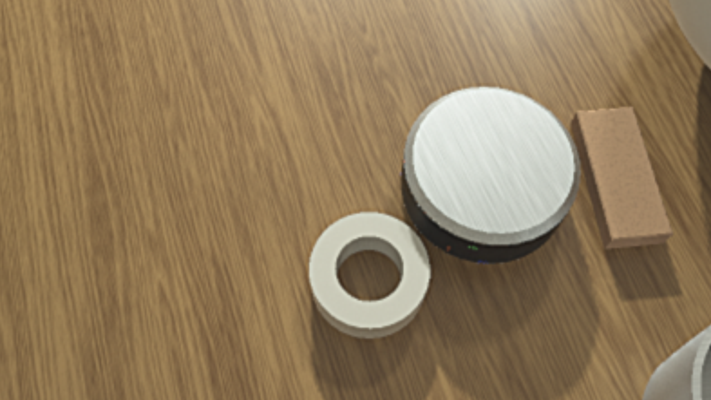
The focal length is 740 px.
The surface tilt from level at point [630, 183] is 0°.
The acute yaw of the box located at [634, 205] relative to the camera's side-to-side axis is 84°.
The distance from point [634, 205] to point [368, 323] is 15 cm.
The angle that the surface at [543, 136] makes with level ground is 0°.
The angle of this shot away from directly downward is 24°.
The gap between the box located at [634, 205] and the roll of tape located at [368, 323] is 9 cm.
